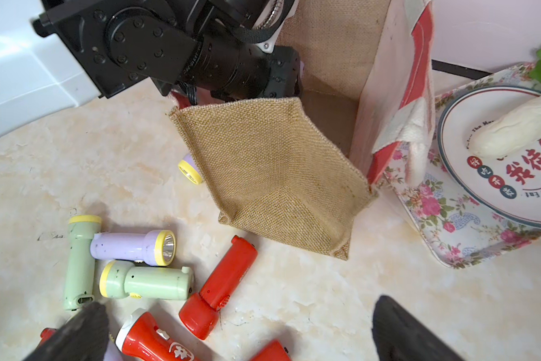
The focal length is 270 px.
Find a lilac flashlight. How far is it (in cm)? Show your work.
Position in the image: (150, 248)
Endpoints: (90, 247), (175, 247)
Size in pixels = 175 - 90 = 85 px
Physical size: about 12.4 cm
Depth = focal length * physical size / size in pixels = 270 * 12.4 / 85 = 39.4 cm
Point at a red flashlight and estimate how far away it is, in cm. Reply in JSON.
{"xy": [199, 316], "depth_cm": 33.3}
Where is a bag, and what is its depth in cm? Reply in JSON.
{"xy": [269, 148], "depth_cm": 24.1}
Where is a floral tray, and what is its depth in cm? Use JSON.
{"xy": [467, 235], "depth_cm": 35.7}
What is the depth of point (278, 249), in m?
0.390
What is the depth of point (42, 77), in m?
0.171
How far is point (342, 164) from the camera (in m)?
0.197
